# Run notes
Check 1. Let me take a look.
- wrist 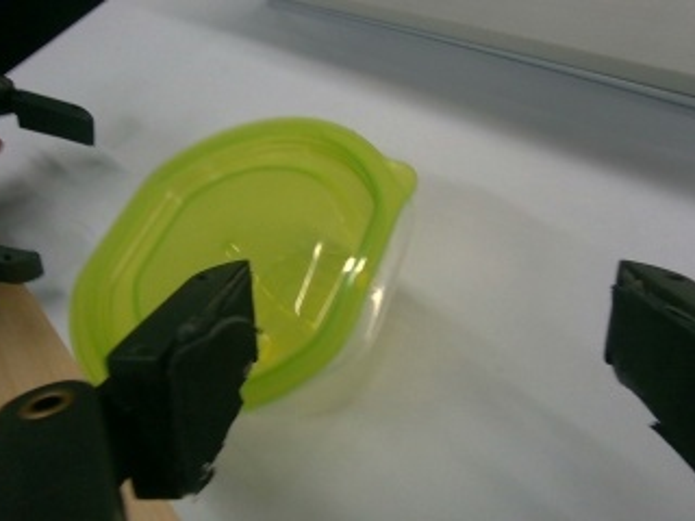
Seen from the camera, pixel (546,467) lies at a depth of 13.9 centimeters.
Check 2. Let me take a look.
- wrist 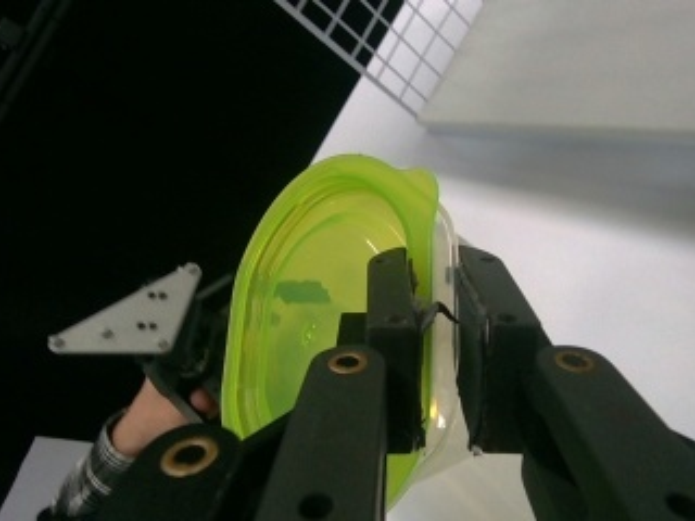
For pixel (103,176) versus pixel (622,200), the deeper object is pixel (103,176).
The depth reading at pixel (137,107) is 106.3 centimeters.
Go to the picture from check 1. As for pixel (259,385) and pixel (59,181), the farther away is pixel (59,181).
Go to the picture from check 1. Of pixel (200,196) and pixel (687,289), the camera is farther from pixel (200,196).
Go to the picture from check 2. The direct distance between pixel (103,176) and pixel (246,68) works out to 40.1 centimeters.
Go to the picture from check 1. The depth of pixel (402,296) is 18.7 centimeters.
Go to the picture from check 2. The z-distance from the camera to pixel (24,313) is 111.1 centimeters.
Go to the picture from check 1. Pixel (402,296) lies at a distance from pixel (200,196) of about 8.5 centimeters.
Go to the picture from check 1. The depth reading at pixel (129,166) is 30.6 centimeters.
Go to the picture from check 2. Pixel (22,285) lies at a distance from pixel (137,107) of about 46.2 centimeters.
